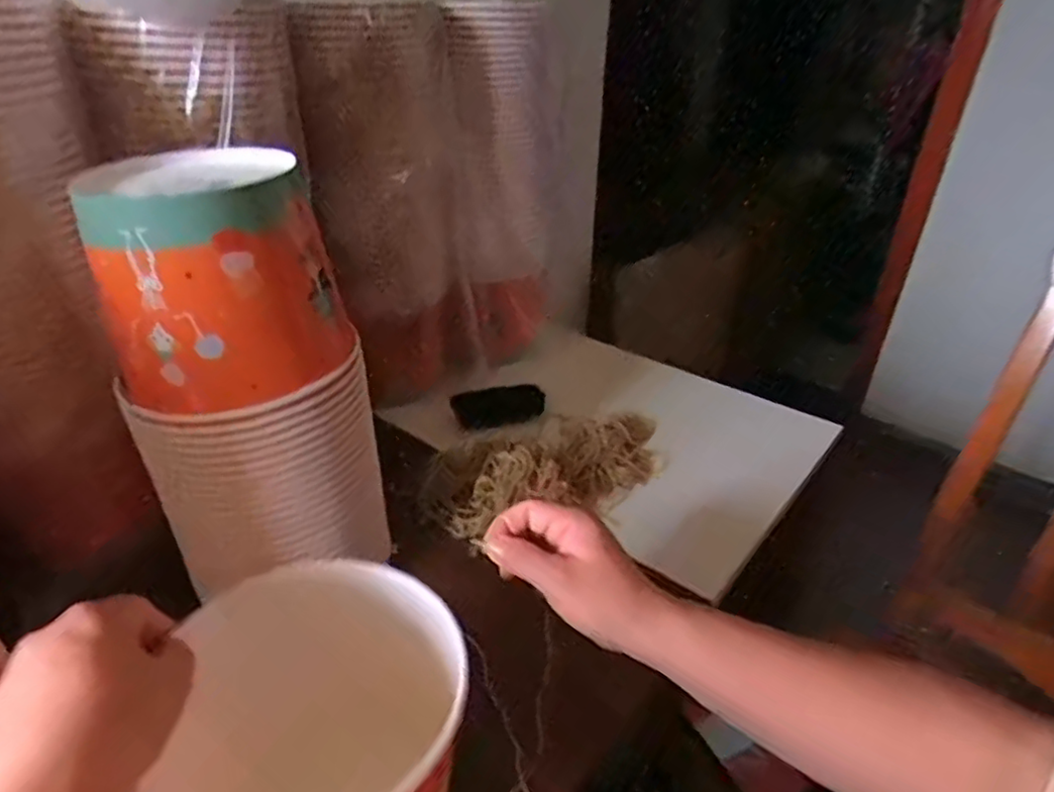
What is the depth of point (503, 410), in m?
0.79
